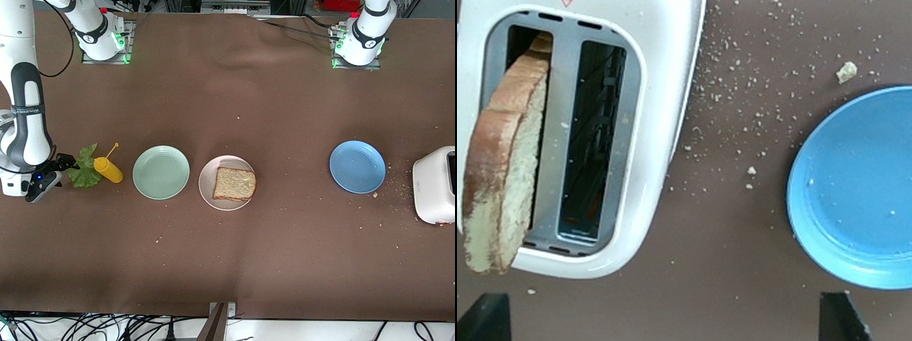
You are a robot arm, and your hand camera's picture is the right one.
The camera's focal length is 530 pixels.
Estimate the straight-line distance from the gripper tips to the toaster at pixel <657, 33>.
15.4 cm
